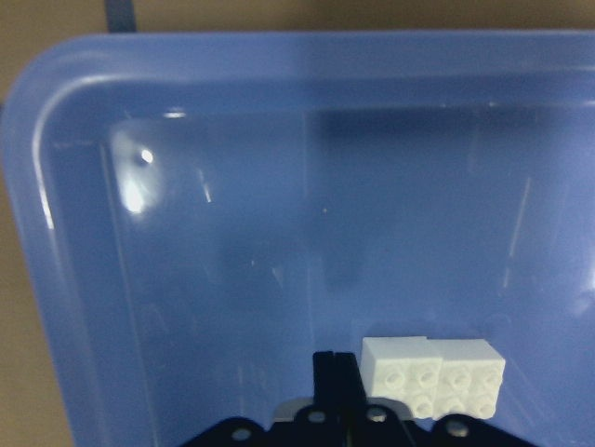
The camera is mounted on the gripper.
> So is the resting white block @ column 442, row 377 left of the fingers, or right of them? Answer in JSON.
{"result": "right"}
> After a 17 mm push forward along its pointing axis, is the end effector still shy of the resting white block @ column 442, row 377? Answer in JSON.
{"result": true}
